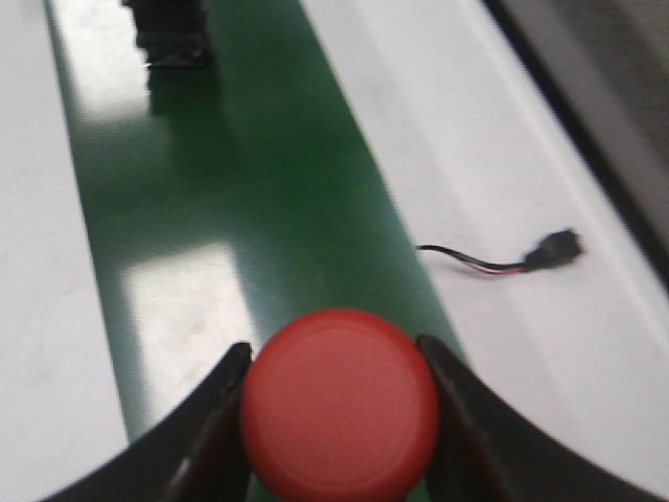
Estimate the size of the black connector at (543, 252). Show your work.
Physical size: about 3.6 cm
Edge pixels: (523, 259), (579, 242)
Size in the image = sqrt((579 - 523)^2 + (259 - 242)^2) = 59 px
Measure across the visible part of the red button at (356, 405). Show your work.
Physical size: about 3.4 cm
Edge pixels: (241, 405), (437, 405)
Size in the image = 437 - 241 = 196 px
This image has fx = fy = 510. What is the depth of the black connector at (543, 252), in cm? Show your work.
Distance from the camera = focal length * physical size / size in the image = 510 * 3.6 / 59 = 31.1 cm
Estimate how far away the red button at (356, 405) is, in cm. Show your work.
Distance from the camera = focal length * physical size / size in the image = 510 * 3.4 / 196 = 8.8 cm
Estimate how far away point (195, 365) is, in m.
0.214
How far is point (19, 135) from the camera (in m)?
0.333
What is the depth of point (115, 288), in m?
0.224
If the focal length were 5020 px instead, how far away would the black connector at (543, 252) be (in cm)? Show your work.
Distance from the camera = focal length * physical size / size in the image = 5020 * 3.6 / 59 = 306.3 cm
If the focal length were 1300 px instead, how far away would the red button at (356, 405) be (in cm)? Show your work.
Distance from the camera = focal length * physical size / size in the image = 1300 * 3.4 / 196 = 22.6 cm
